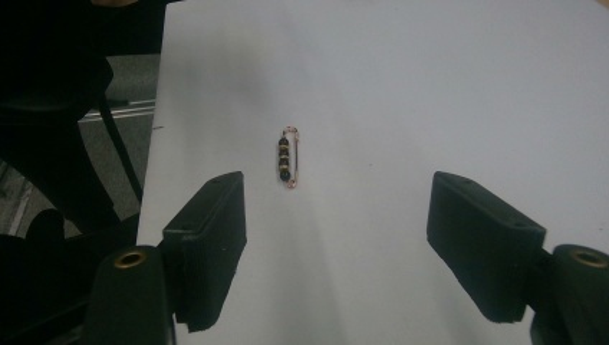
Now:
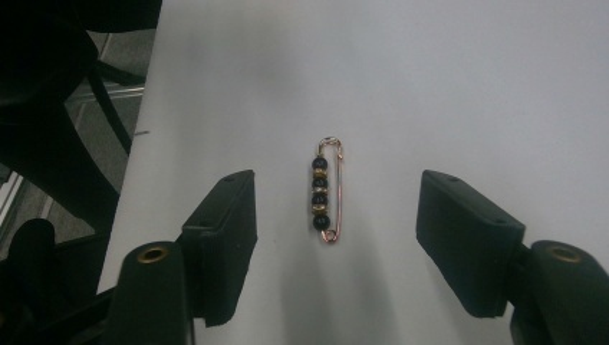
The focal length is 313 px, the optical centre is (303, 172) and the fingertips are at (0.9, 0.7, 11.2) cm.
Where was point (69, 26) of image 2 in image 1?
[94, 55]
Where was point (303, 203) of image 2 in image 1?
[273, 166]
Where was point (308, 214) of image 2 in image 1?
[276, 172]
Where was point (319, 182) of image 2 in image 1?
[283, 152]
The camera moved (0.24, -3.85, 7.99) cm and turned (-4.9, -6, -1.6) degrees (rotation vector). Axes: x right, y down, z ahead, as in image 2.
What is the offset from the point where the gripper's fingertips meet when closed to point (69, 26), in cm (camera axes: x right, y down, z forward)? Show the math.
In image 1: (94, 55)
Lens distortion: small
Without the rotation = (94, 55) rotated by (4.9, 6, 1.6) degrees = (136, 26)
Shift in x = 136 - 69 = 67 px
Pixels from centre = 136 - 303 = -167 px
Depth = (focal length × move right - pixels from centre × move ahead) / shift = (313 × 0.24 - (-167) × 7.99) / 67 = (75.12 - (-1334.33)) / 67 = 1409.45 / 67 = 21.0 cm
Right of the camera ≈ -15.9 cm
Down from the camera ≈ -9.9 cm
Offset = (right, down, depth) - fingertips = (-15.9, -9.9, 21.0) - (0.9, 0.7, 11.2) = (-16.8, -10.6, 9.8) cm
Between the fingers? no
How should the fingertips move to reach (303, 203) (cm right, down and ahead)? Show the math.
In image 1: (273, 166)
Lens distortion: small
Without the rotation = (273, 166) rotated by (4.9, 6, 1.6) degrees = (306, 139)
Shift in y = 139 - 203 = -64 px
Pixels from centre = 139 - 172 = -33 px
Depth = (focal length × move down - pixels from centre × move ahead) / shift = (313 × (-3.85) - (-33) × 7.99) / (-64) = (-1205.05 - (-263.67)) / (-64) = -941.38 / (-64) = 14.7 cm
Right of the camera = (x - centre x) × depth / focal length = (303 - 303) × 14.7 / 313 = 0.0 cm
Down from the camera = (y - centre y) × depth / focal length = (203 - 172) × 14.7 / 313 = 1.5 cm
Offset = (right, down, depth) - fingertips = (0.0, 1.5, 14.7) - (0.9, 0.7, 11.2) = (-0.9, 0.8, 3.5) cm
Between the fingers? no
